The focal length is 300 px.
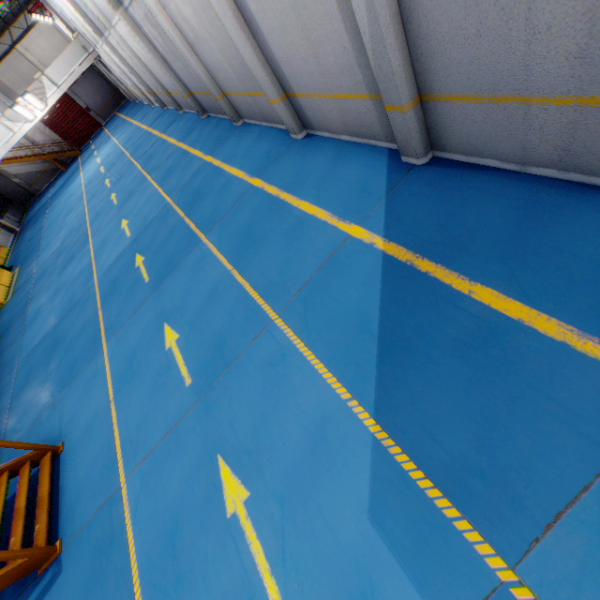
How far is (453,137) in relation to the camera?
4488 millimetres

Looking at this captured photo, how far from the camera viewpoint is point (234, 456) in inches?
170

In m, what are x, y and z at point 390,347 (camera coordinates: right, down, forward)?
(1.17, 0.61, 3.88)

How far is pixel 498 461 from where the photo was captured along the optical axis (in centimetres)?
281

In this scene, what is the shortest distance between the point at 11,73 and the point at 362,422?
43.0 m

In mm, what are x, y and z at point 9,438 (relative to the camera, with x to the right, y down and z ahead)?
(-8017, 3821, 8289)

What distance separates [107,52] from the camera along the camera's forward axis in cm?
1912

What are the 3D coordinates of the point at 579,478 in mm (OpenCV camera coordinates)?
(2327, 1485, 2494)

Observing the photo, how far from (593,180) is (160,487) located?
23.7ft

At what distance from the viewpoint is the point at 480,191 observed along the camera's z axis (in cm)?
430

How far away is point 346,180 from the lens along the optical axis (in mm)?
6023

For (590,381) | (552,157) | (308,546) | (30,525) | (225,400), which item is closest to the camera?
(590,381)

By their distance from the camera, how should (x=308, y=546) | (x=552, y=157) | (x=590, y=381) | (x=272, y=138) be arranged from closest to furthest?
(x=590, y=381)
(x=308, y=546)
(x=552, y=157)
(x=272, y=138)

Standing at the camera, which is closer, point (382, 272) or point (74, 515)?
point (382, 272)

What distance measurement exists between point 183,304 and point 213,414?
3.03m

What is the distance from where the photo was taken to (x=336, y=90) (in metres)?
5.61

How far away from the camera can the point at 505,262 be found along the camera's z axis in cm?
364

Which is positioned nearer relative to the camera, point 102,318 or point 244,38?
point 244,38

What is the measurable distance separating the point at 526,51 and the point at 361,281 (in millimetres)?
3036

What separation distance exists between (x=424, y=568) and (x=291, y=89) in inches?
327

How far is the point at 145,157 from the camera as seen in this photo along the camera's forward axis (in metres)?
15.7

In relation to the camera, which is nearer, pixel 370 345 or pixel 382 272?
pixel 370 345

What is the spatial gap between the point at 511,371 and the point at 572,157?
8.56 ft
